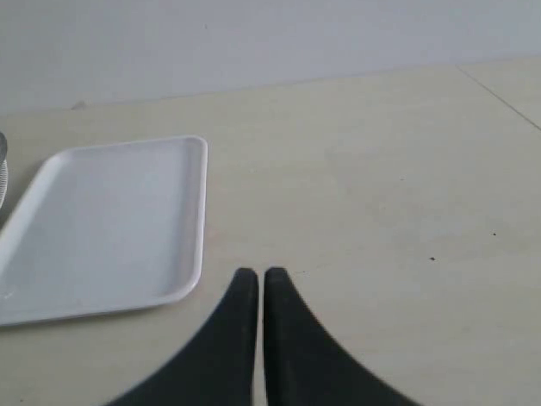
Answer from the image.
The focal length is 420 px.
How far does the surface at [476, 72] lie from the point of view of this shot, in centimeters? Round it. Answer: 65 centimeters.
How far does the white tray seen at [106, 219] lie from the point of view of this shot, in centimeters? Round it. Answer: 43 centimeters.
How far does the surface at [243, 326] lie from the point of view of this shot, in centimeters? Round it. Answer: 9 centimeters.
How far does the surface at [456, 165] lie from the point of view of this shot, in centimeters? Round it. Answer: 46 centimeters.
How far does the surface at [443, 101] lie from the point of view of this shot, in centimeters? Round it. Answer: 58 centimeters.
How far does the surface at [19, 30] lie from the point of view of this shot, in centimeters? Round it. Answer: 58 centimeters.
